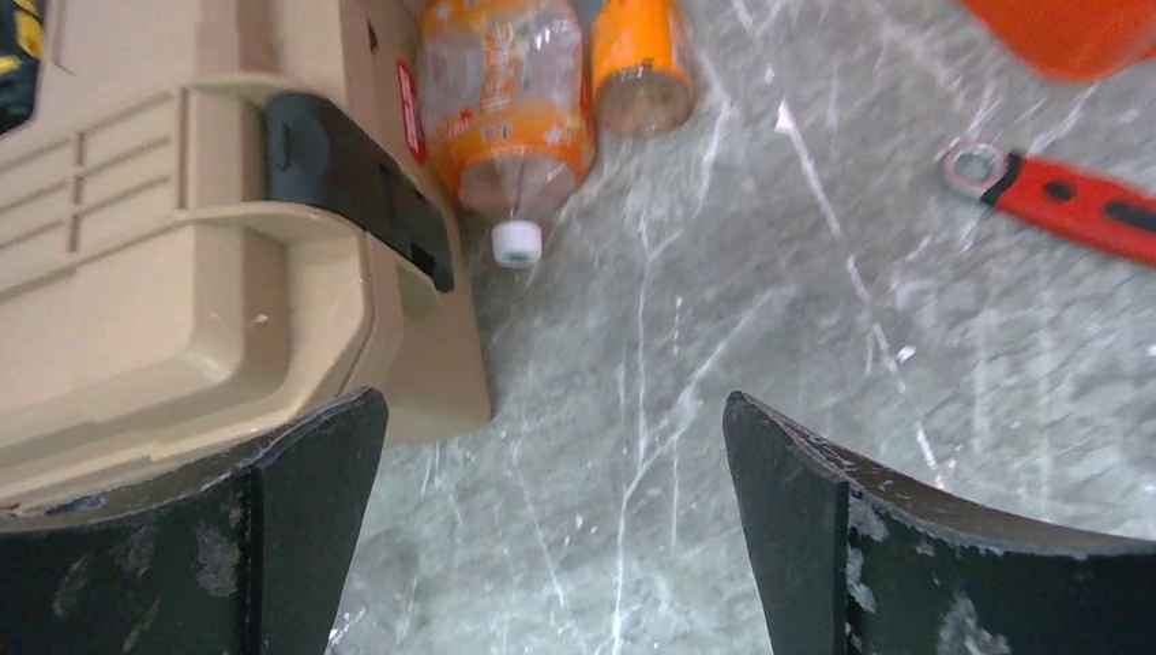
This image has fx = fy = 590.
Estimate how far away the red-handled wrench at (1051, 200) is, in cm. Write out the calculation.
Actual span ≈ 3.5 cm
Edges: (1043, 228), (1063, 166)
Span in pixels = √((1063 - 1043)² + (228 - 166)²) = 65 px
Depth = focal length × actual span / span in pixels = 590 × 3.5 / 65 = 31.8 cm
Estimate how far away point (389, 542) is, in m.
0.375
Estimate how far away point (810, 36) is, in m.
0.386
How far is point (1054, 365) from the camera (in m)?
0.298
